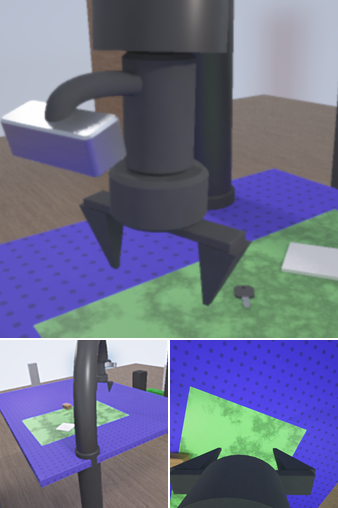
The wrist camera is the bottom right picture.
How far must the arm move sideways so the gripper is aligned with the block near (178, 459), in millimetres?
178 millimetres left.
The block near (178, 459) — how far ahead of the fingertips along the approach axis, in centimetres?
6.7 centimetres along the approach axis.
